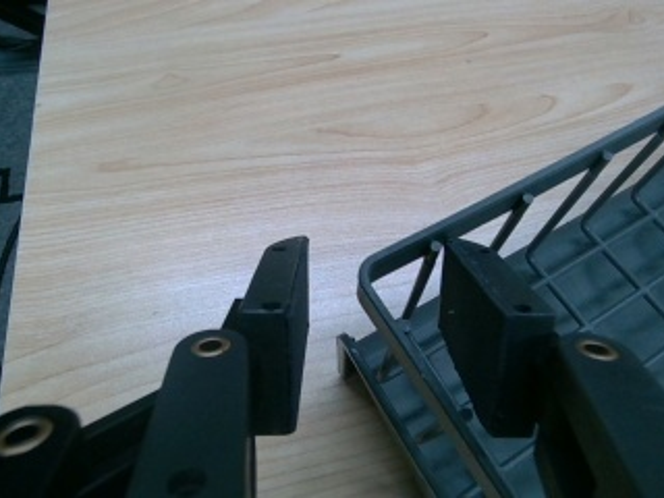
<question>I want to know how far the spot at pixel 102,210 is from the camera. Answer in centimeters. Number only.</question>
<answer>22.4</answer>
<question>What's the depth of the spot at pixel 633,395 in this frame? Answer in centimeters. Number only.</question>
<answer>5.8</answer>
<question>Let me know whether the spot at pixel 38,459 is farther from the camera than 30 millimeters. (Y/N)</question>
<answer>Y</answer>
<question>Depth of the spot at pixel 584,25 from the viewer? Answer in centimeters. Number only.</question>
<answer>29.4</answer>
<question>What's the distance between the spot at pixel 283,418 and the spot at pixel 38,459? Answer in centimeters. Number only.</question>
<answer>3.8</answer>
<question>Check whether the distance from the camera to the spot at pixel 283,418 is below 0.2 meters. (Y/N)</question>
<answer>Y</answer>
